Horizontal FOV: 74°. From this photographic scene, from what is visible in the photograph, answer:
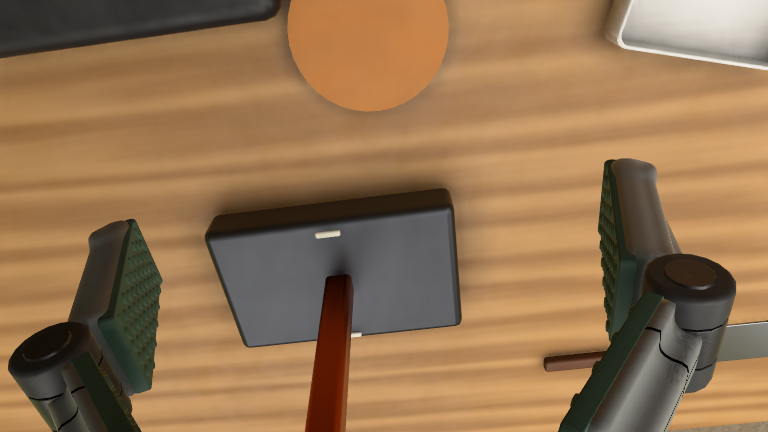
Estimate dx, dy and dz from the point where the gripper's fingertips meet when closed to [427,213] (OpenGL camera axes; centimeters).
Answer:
(4.1, 0.4, -27.4)

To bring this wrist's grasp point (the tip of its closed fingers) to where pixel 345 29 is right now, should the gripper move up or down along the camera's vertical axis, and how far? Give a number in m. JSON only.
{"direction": "up", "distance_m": 0.140}

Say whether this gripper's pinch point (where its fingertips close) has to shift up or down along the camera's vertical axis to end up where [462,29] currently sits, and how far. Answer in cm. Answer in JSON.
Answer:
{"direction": "up", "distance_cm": 14.5}

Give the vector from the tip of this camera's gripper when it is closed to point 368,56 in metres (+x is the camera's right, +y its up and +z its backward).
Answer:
(-0.007, 0.124, -0.232)

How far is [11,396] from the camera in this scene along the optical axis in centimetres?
59.9

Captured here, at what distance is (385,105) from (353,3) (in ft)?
0.262

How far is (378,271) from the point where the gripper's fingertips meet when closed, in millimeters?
307

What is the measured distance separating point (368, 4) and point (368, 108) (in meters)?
0.078

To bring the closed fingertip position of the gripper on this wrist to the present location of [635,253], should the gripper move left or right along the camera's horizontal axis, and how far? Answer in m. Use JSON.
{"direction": "right", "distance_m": 0.058}

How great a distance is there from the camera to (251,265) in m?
0.457

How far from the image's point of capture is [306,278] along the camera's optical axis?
46.5 centimetres

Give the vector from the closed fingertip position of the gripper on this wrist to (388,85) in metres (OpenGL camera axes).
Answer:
(0.008, 0.105, -0.244)

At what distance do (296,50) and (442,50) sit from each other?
111 mm

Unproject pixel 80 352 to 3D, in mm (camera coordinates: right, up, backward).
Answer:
(-63, -28, -107)

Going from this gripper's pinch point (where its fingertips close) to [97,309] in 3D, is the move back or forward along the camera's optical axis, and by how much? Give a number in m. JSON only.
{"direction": "back", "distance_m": 0.041}

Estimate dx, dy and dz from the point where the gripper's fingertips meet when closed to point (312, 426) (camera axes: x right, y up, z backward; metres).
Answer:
(-0.042, -0.133, -0.171)

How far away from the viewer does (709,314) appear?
0.313 ft

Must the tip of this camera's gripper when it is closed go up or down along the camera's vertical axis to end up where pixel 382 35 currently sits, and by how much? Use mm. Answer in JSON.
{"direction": "up", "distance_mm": 137}

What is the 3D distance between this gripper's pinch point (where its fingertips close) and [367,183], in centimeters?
30.4

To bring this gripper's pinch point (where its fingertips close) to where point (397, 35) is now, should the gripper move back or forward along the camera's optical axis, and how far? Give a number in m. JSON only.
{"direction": "forward", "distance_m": 0.224}
